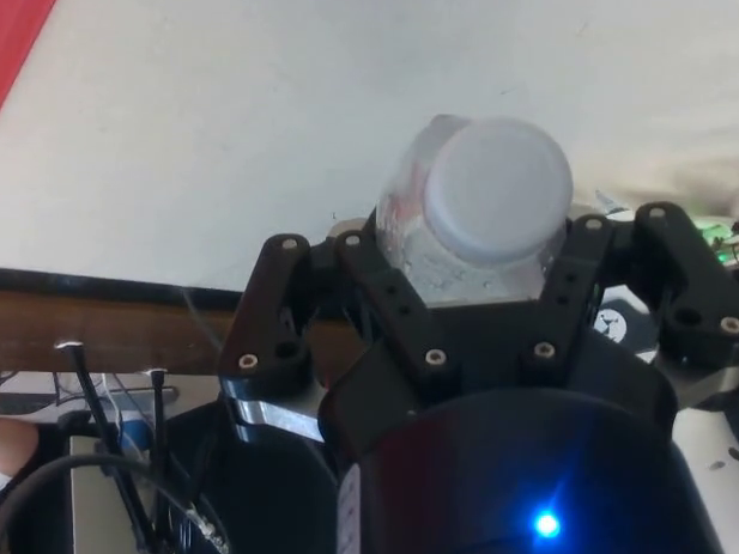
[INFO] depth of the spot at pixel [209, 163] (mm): 563
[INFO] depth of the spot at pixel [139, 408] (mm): 1719
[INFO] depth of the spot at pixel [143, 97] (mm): 470
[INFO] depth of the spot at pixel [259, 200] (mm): 637
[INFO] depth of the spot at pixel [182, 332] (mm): 1138
